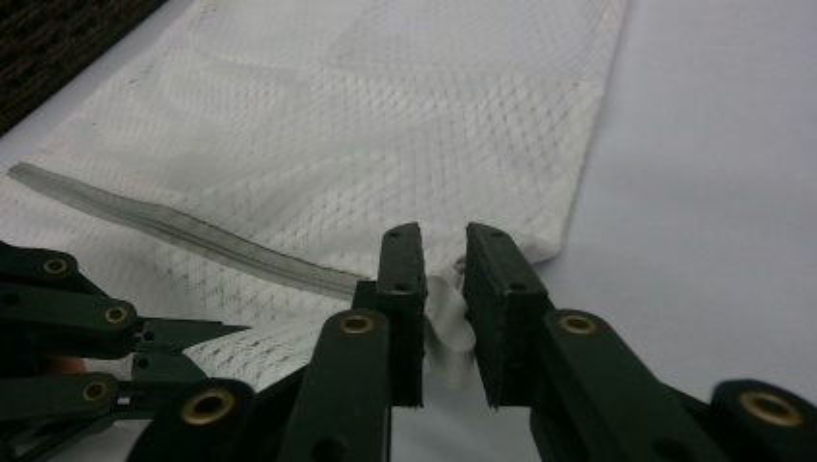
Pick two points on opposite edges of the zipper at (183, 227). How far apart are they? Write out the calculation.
Actual span ≈ 1.3 cm
Edge pixels: (178, 244), (188, 215)
Span in the image = sqrt((188 - 178)^2 + (244 - 215)^2) = 31 px
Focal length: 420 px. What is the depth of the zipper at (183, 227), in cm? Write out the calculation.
Depth = focal length * actual span / span in the image = 420 * 1.3 / 31 = 17.6 cm
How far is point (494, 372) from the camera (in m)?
0.078
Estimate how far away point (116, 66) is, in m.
0.278
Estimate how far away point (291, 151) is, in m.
0.202
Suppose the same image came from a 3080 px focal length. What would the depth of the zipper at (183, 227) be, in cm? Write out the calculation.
Depth = focal length * actual span / span in the image = 3080 * 1.3 / 31 = 129.2 cm
